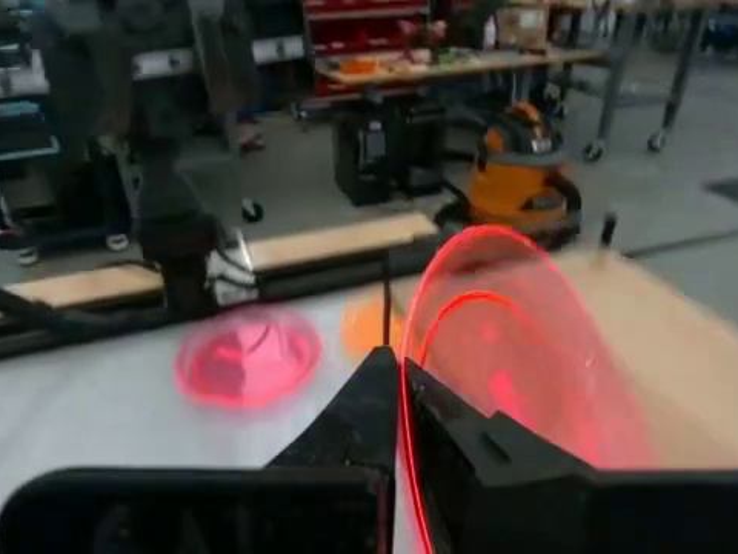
### For this image, determine the depth of the orange plate at (x=363, y=327). (in centimetres) Number only.
56

### What's the spatial distance between the surface at (x=595, y=102) and the orange plate at (x=363, y=327), in centimetres? Number only.
389

### Tell me how far into the scene the surface at (x=560, y=242) sits, measured from the camera. (in centimetres) Number only.
230

### What's the depth to the surface at (x=440, y=93), in centimetres? Number only.
323

